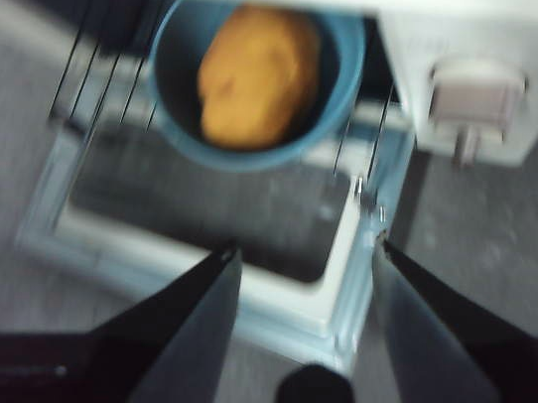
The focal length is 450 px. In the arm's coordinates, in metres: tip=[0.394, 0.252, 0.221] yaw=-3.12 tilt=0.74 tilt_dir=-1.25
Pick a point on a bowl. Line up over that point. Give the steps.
Bowl: pixel (191, 25)
Going straight down, the gripper lands at: (380, 288)
Gap right in the image ≈ -0.091 m
Gap up in the image ≈ 0.145 m
Image right, in the arm's axes = (cos(yaw), sin(yaw)) = (cos(-3.12), sin(-3.12)) = (-1.000, -0.022)
Image up, in the arm's axes = (-sin(yaw), cos(yaw)) = (0.022, -1.000)
Move = gap right · image right + gap up · image up = -0.091 · (-1.000, -0.022) + 0.145 · (0.022, -1.000) = (0.094, -0.143) m
Goal = tip + move = (0.394, 0.252) + (0.094, -0.143) = (0.488, 0.109) m
Length of the move = √(0.094² + (-0.143)²) = 0.171 m
Lined up to begin with (within 0.02 m)? 0.171 ≥ 0.02, so no
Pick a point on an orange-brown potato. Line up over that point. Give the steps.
Orange-brown potato: pixel (258, 66)
Going straight down, the gripper lands at: (380, 288)
Gap right in the image ≈ -0.040 m
Gap up in the image ≈ 0.100 m
Image right, in the arm's axes = (cos(yaw), sin(yaw)) = (cos(-3.12), sin(-3.12)) = (-1.000, -0.022)
Image up, in the arm's axes = (-sin(yaw), cos(yaw)) = (0.022, -1.000)
Move = gap right · image right + gap up · image up = -0.040 · (-1.000, -0.022) + 0.100 · (0.022, -1.000) = (0.042, -0.099) m
Goal = tip + move = (0.394, 0.252) + (0.042, -0.099) = (0.436, 0.153) m
Length of the move = √(0.042² + (-0.099)²) = 0.108 m
Lined up to begin with (within 0.02 m)? 0.108 ≥ 0.02, so no
